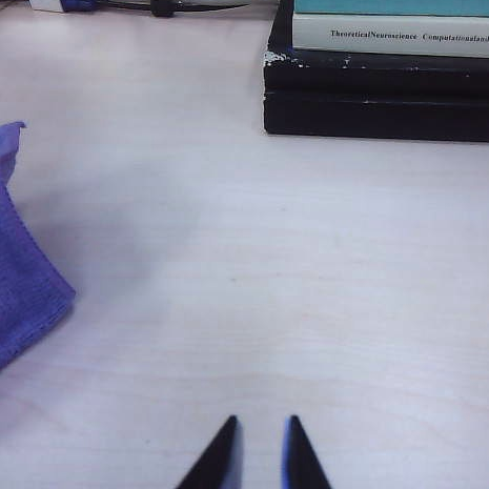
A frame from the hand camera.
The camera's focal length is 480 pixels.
[INFO] fingertips to the books at (x=448, y=80): 0.10m right / 0.00m up / 0.27m forward
